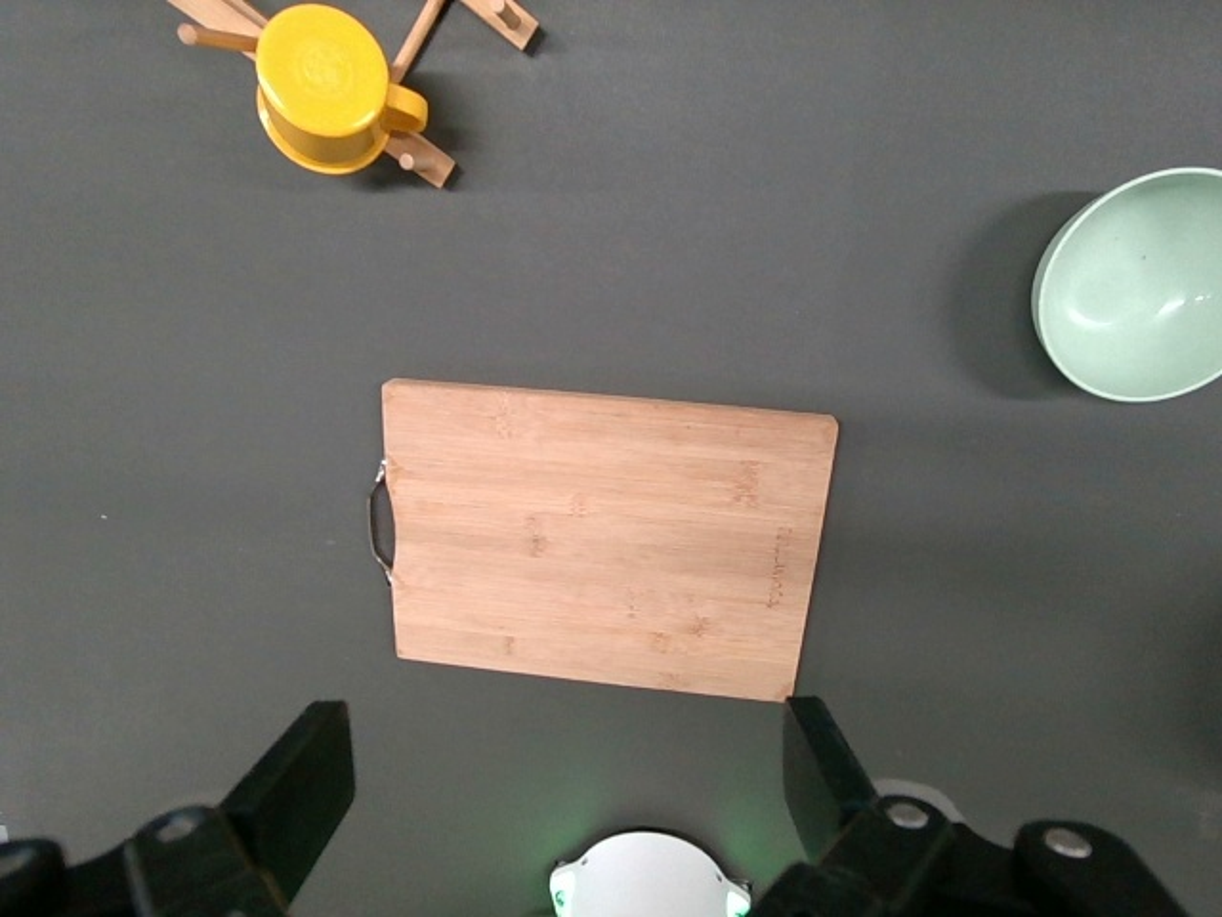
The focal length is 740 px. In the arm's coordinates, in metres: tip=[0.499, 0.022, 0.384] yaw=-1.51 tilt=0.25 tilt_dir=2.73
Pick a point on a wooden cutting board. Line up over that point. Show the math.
Wooden cutting board: pixel (587, 535)
Where the gripper would land: (664, 386)
Error right in the image ≈ -0.059 m
Error up in the image ≈ -0.115 m
Image right, in the arm's axes = (cos(yaw), sin(yaw)) = (cos(-1.51), sin(-1.51)) = (0.061, -0.998)
Image up, in the arm's axes = (-sin(yaw), cos(yaw)) = (0.998, 0.061)
Move = error right × image right + error up × image up = -0.059 × (0.061, -0.998) + (-0.115) × (0.998, 0.061) = (-0.118, 0.052) m
New position = tip + move = (0.499, 0.022) + (-0.118, 0.052) = (0.381, 0.074) m
Length of the move = √((-0.118)² + 0.052²) = 0.129 m
Already lined up (within 0.02 m)? 0.129 ≥ 0.02, so no
